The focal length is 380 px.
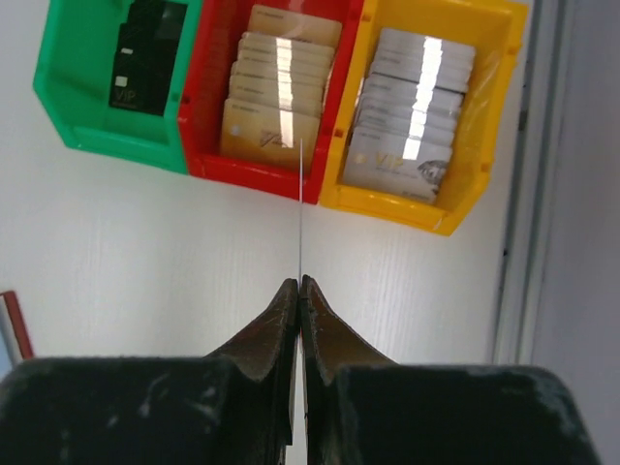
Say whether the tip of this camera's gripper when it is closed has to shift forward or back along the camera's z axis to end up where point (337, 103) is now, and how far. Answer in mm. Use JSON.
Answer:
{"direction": "forward", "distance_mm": 138}

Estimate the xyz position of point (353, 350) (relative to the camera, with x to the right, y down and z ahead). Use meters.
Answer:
(0.009, 0.024, 0.081)

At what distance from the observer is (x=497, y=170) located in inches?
14.36

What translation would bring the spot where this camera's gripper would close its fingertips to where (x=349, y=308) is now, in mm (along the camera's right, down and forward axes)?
(42, 51, 224)

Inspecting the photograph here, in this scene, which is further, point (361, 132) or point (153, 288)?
point (153, 288)

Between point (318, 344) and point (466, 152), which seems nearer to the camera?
point (318, 344)

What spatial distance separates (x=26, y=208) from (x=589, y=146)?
1.810 feet

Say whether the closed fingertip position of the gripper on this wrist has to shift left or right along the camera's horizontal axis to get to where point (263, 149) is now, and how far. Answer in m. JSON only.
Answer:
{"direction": "left", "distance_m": 0.039}

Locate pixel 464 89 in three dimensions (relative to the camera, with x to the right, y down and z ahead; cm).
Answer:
(13.6, -12.9, 33.2)

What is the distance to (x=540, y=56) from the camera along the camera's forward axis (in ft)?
1.215

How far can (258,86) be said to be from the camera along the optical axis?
342mm

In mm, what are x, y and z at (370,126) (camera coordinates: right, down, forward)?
(54, -97, 337)

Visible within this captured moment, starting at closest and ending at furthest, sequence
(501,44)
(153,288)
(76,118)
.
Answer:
(501,44) → (76,118) → (153,288)

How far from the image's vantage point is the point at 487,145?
0.284 metres

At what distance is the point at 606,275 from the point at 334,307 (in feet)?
0.765

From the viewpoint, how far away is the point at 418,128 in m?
0.335

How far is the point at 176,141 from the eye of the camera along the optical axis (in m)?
0.313

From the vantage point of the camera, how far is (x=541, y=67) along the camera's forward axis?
371 millimetres

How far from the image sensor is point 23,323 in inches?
15.34

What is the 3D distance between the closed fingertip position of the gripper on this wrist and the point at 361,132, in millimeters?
224

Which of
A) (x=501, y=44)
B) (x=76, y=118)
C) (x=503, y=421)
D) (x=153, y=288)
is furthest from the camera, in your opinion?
(x=153, y=288)

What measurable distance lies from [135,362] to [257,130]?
332 mm

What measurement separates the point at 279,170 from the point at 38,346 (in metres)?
0.315

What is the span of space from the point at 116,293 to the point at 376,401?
16.10 inches

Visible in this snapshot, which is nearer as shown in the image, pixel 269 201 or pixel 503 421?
pixel 503 421

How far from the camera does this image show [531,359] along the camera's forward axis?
1.221 feet

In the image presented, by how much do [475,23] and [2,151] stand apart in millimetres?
462
